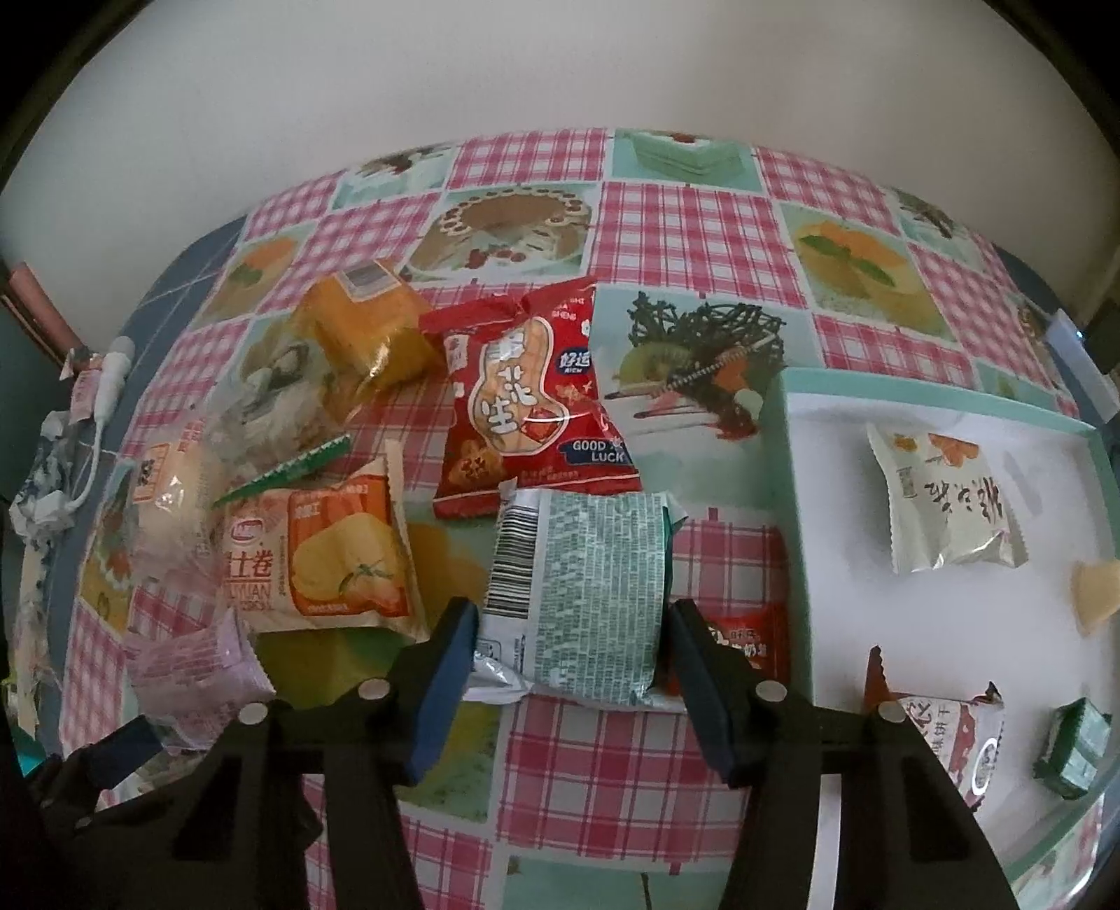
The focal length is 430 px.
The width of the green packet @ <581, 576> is 4.8 centimetres.
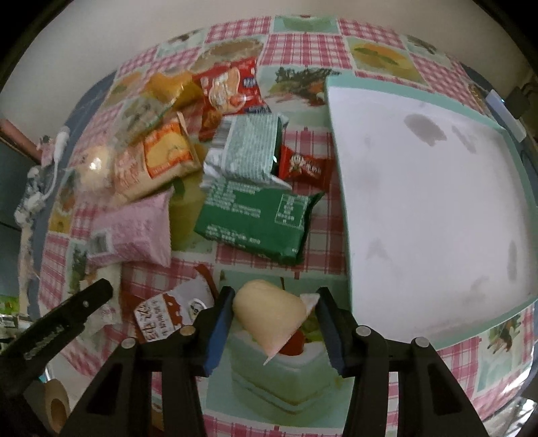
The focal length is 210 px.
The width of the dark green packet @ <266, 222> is 4.1 centimetres.
